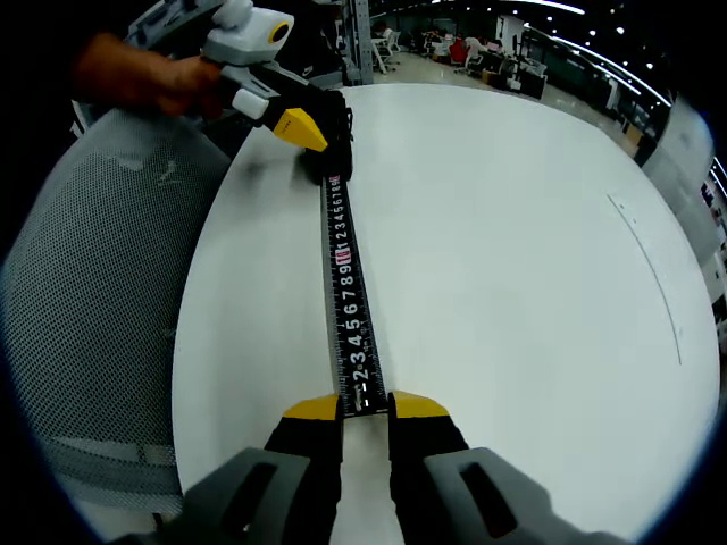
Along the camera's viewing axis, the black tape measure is eleven centimetres out.
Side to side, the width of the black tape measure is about two centimetres.
